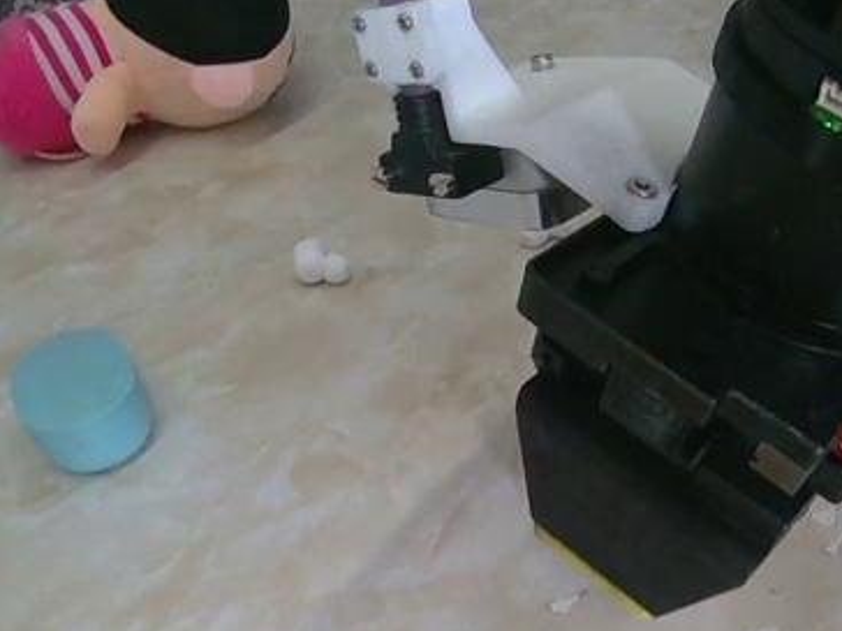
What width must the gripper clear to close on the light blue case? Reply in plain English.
About 3.9 centimetres, judging by the image.

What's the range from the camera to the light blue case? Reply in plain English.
30.3 centimetres.

